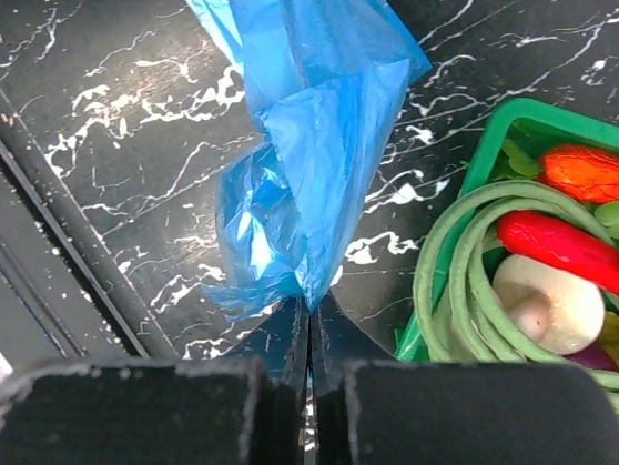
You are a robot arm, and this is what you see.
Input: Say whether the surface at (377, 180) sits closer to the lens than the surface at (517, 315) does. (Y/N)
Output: N
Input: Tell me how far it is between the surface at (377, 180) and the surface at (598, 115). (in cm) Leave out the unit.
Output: 17.0
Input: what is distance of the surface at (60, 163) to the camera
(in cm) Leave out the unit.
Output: 37.7
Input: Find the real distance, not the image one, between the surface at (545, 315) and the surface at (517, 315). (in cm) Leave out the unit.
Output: 2.1
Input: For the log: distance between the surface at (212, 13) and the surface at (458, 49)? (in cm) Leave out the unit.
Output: 18.4
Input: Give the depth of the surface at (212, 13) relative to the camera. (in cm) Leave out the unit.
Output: 32.0
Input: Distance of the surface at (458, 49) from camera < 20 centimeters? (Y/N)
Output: N
